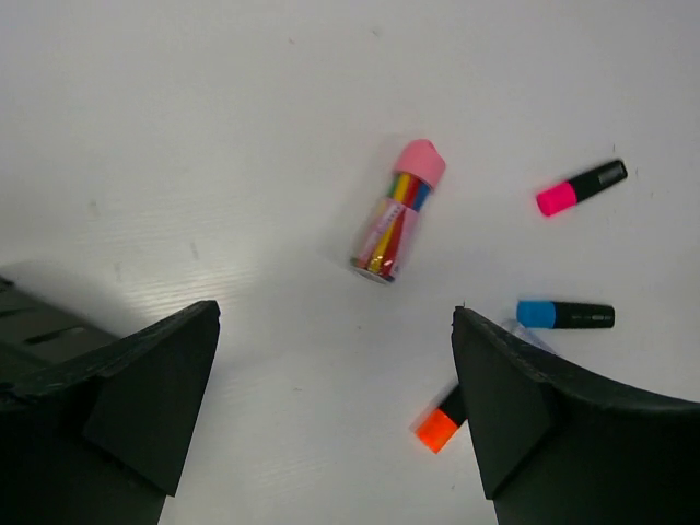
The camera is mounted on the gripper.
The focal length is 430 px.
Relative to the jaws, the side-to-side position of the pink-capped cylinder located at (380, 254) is 3.0 cm to the right.
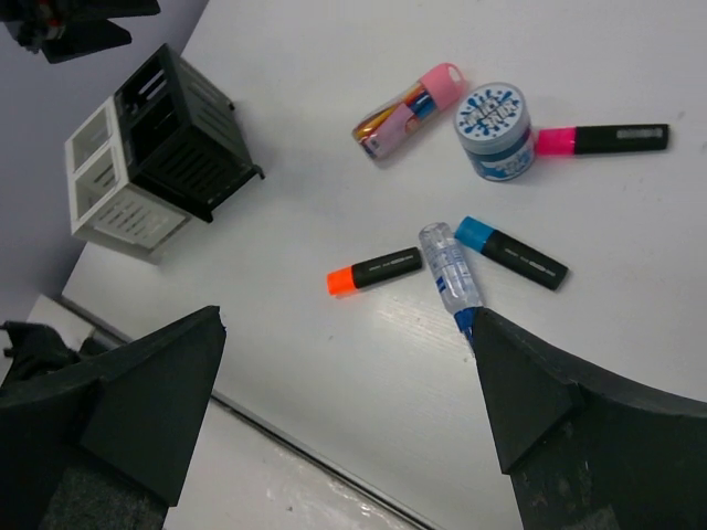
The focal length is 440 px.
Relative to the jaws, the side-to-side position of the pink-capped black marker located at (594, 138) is 21.1 cm to the right.
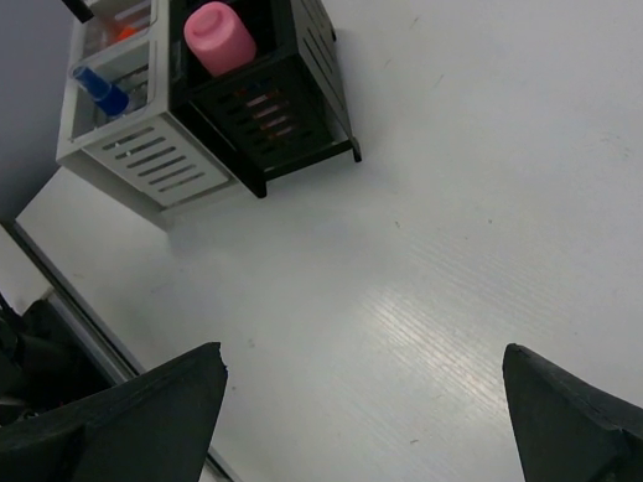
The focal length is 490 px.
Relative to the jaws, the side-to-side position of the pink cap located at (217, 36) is 11.1 cm to the left.
